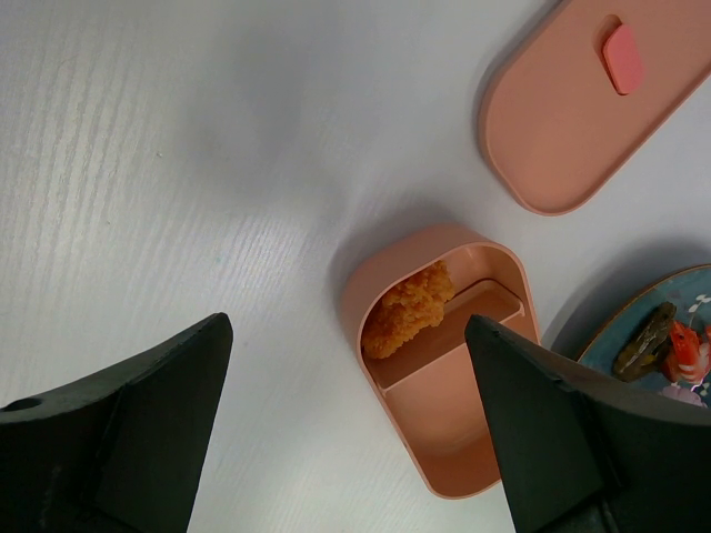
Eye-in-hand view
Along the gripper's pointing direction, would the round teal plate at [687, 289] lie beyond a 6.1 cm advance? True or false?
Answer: True
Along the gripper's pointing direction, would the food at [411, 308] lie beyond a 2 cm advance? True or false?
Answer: True
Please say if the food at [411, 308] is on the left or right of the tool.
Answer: Right
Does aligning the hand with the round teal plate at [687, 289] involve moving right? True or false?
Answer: True
